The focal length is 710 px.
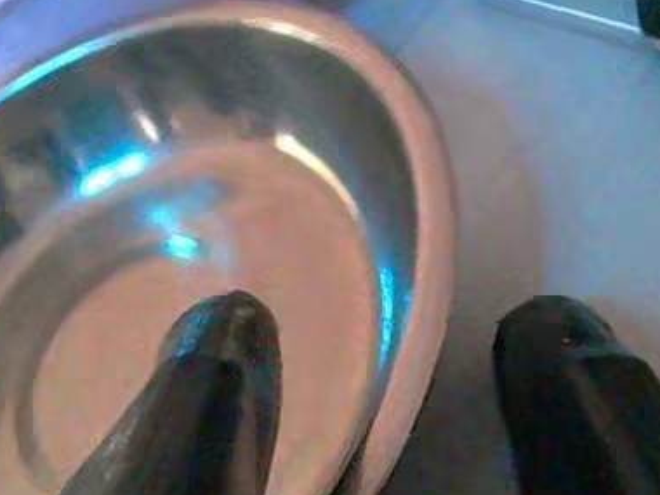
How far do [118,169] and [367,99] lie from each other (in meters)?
0.083

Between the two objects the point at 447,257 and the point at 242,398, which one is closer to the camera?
the point at 242,398

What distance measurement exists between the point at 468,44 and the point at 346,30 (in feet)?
0.123

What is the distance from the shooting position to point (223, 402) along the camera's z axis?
0.072 metres

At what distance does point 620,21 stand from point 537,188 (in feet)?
0.141

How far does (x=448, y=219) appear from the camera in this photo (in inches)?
4.07

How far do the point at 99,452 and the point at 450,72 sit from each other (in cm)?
12.1

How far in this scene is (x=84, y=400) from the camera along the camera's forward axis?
158 mm

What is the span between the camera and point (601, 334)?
0.091 metres

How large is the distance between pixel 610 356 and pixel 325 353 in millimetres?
59

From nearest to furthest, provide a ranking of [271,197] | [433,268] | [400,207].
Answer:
[433,268], [400,207], [271,197]

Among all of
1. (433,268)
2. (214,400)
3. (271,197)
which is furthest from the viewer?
(271,197)

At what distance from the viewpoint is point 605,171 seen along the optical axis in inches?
4.72

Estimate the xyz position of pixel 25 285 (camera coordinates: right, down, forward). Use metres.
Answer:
(-0.080, 0.010, 0.183)

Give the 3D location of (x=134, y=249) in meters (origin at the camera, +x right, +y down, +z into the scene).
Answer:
(-0.049, 0.001, 0.179)

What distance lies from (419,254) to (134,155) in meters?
0.109

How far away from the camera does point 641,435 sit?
0.069 metres

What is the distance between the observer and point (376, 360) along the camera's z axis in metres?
0.123

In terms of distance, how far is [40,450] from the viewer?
15.4 cm

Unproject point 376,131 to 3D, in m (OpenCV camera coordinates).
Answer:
(0.009, -0.022, 0.132)

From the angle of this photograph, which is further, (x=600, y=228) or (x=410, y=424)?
(x=600, y=228)

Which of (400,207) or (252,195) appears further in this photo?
(252,195)

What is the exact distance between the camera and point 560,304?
0.324ft
